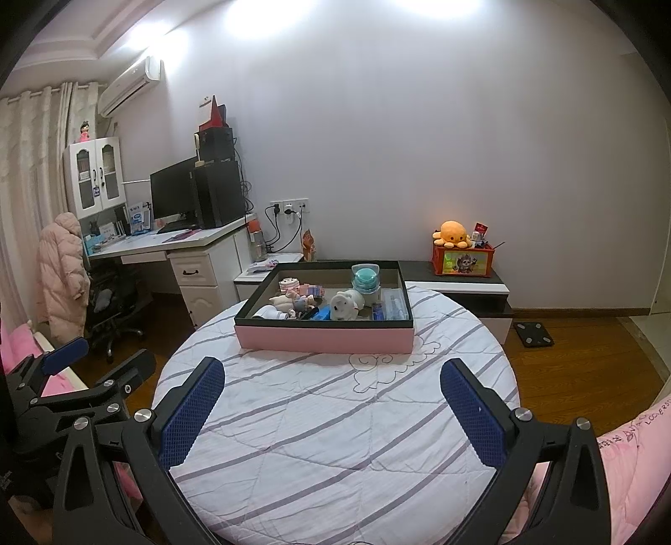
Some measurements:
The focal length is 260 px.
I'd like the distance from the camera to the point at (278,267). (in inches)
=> 23.3
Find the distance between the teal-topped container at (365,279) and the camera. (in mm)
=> 459
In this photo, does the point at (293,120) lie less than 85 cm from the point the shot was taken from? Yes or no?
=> no
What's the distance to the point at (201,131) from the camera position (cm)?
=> 111.2
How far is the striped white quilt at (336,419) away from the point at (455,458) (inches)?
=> 5.7
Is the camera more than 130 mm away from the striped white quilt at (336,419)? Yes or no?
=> yes
